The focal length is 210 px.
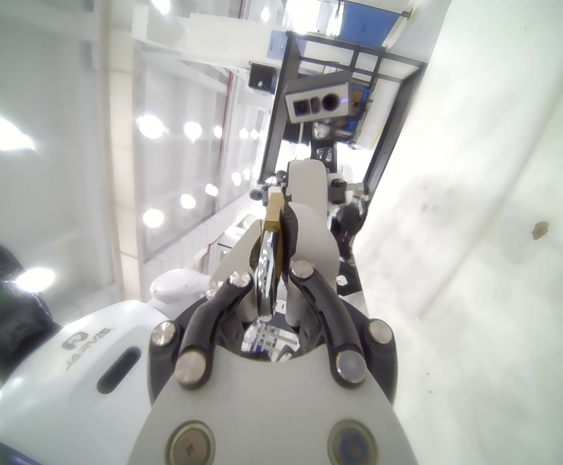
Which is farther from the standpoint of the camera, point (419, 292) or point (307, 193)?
point (419, 292)

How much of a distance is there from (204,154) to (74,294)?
374.5 centimetres

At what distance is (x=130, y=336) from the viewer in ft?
1.03

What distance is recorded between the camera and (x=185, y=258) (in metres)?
5.20

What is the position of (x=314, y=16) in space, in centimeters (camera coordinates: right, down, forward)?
(73.0, -437.2, 416.2)

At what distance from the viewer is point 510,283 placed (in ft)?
0.50

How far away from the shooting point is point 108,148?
10.403 feet

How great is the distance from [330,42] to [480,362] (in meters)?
1.57

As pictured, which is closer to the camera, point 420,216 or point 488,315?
point 488,315

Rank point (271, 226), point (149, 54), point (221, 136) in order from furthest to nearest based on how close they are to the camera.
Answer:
point (221, 136) > point (149, 54) > point (271, 226)

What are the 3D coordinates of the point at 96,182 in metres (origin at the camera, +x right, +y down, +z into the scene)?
(-2.853, -0.687, 3.156)

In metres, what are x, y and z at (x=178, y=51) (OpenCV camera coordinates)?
(-1.790, -3.101, 3.559)

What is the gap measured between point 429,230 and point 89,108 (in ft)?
13.49

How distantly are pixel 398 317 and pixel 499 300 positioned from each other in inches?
5.83

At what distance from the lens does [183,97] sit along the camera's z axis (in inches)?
160.37

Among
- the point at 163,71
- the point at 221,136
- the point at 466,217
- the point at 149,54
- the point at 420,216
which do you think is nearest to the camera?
the point at 466,217

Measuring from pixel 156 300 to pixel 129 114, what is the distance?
150.19 inches

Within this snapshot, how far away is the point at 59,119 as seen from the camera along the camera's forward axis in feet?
8.06

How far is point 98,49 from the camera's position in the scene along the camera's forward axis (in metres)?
2.57

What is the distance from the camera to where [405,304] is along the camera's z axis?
0.927 feet

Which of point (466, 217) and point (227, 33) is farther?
point (227, 33)

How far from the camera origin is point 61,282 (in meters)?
3.09

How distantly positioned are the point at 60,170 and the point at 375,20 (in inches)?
237.32
